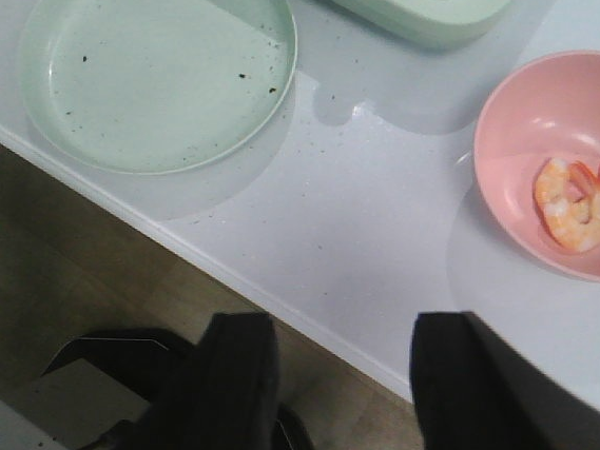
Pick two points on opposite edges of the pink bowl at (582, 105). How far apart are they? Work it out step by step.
Real size ~ 12.8 cm
Edge pixels: (573, 52), (573, 274)
Size in pixels = 274 - 52 = 222 px
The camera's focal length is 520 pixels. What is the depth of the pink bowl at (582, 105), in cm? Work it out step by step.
Depth = focal length * real size / size in pixels = 520 * 12.8 / 222 = 30.0 cm
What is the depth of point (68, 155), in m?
0.33
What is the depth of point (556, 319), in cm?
31.5
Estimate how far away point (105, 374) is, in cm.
91.2
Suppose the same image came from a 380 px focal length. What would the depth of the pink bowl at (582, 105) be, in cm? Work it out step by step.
Depth = focal length * real size / size in pixels = 380 * 12.8 / 222 = 21.9 cm
